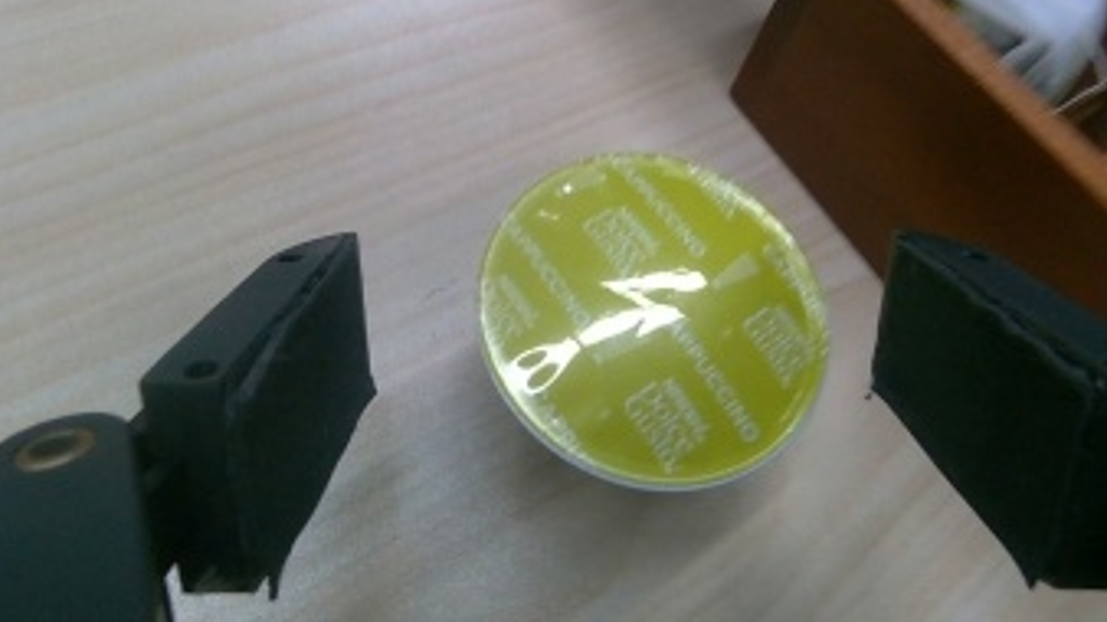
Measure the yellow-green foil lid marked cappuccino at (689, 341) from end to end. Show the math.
Real size ≈ 5.2 cm
Edge pixels: (491, 242), (811, 402)
Apparent size = sqrt((811 - 491)^2 + (402 - 242)^2) = 358 px
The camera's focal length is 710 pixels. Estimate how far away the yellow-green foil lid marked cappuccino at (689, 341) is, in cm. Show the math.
Distance = focal length * real size / apparent size = 710 * 5.2 / 358 = 10.3 cm
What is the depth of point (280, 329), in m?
0.074
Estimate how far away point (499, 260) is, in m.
0.106
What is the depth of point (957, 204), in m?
0.131
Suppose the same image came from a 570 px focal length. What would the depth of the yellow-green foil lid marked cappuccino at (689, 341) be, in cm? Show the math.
Distance = focal length * real size / apparent size = 570 * 5.2 / 358 = 8.3 cm
